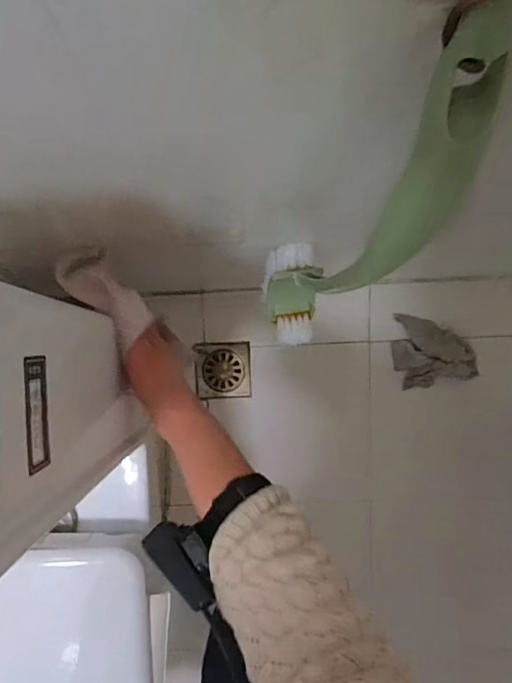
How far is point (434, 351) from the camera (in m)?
0.826
